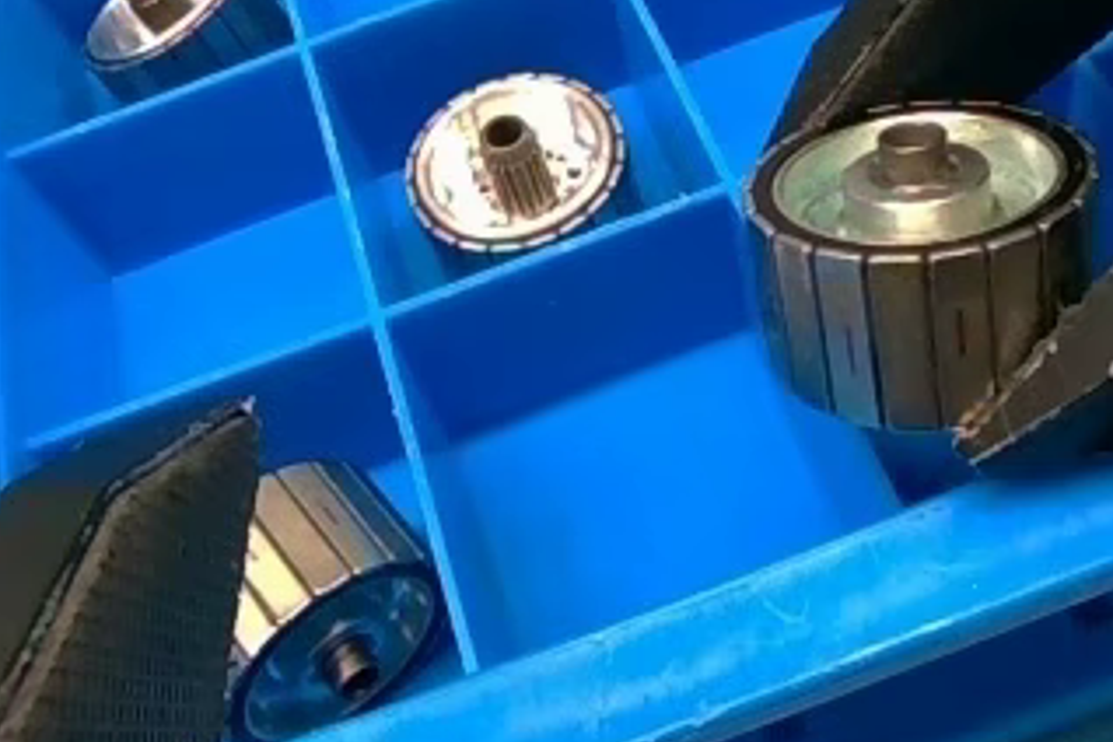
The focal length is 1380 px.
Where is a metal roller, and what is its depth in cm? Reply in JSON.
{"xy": [922, 229], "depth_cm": 14.3}
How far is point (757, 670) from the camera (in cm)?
13.1
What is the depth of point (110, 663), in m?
0.075
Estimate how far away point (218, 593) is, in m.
0.093
